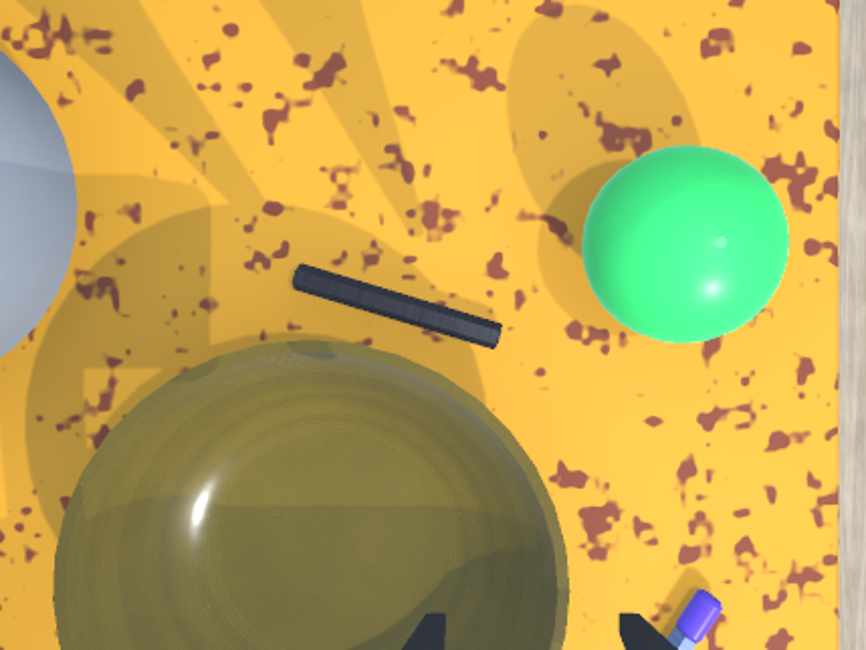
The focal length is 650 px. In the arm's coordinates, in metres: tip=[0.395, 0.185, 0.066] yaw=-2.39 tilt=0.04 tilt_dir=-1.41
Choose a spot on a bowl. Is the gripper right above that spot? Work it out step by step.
Bowl: pixel (307, 533)
Spot straight below the gripper: (508, 515)
Offset right in the picture ≈ -0.056 m
Offset up in the picture ≈ -0.010 m
Picture right, in the arm's axes = (cos(yaw), sin(yaw)) = (cos(-2.39), sin(-2.39)) = (-0.731, -0.683)
Picture up, in the arm's axes = (-sin(yaw), cos(yaw)) = (0.683, -0.731)
Move = offset right × picture right + offset up × picture up = -0.056 × (-0.731, -0.683) + (-0.010) × (0.683, -0.731) = (0.034, 0.046) m
Target = tip + move = (0.395, 0.185) + (0.034, 0.046) = (0.429, 0.231) m
Distance to move = √(0.034² + 0.046²) = 0.057 m
Lined up (within 0.02 m)? 0.057 ≥ 0.02, so no
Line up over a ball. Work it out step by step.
Ball: pixel (685, 243)
Spot straight below the gripper: (508, 515)
Offset right in the picture ≈ 0.036 m
Offset up in the picture ≈ 0.072 m
Picture right, in the arm's axes = (cos(yaw), sin(yaw)) = (cos(-2.39), sin(-2.39)) = (-0.731, -0.683)
Picture up, in the arm's axes = (-sin(yaw), cos(yaw)) = (0.683, -0.731)
Move = offset right × picture right + offset up × picture up = 0.036 × (-0.731, -0.683) + 0.072 × (0.683, -0.731) = (0.023, -0.077) m
Target = tip + move = (0.395, 0.185) + (0.023, -0.077) = (0.418, 0.108) m
Distance to move = √(0.023² + (-0.077)²) = 0.080 m
Lined up before moving (within 0.02 m)? 0.080 ≥ 0.02, so no
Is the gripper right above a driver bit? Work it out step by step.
Driver bit: pixel (396, 305)
Spot straight below the gripper: (508, 515)
Offset right in the picture ≈ -0.030 m
Offset up in the picture ≈ 0.056 m
Picture right, in the arm's axes = (cos(yaw), sin(yaw)) = (cos(-2.39), sin(-2.39)) = (-0.731, -0.683)
Picture up, in the arm's axes = (-sin(yaw), cos(yaw)) = (0.683, -0.731)
Move = offset right × picture right + offset up × picture up = -0.030 × (-0.731, -0.683) + 0.056 × (0.683, -0.731) = (0.060, -0.020) m
Target = tip + move = (0.395, 0.185) + (0.060, -0.020) = (0.455, 0.165) m
Distance to move = √(0.060² + (-0.020)²) = 0.063 m
Lined up (within 0.02 m)? 0.063 ≥ 0.02, so no
